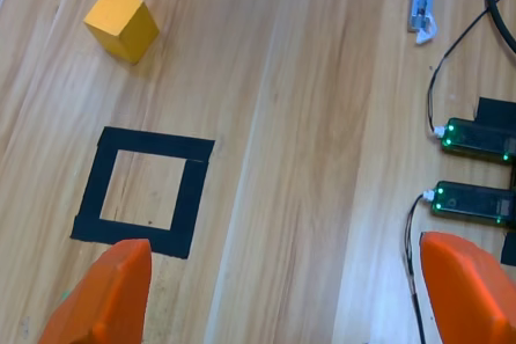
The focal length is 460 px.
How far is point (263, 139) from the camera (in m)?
0.373
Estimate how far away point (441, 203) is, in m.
0.326
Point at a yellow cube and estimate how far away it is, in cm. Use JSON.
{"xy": [122, 23], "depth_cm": 37.6}
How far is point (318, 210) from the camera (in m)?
0.350
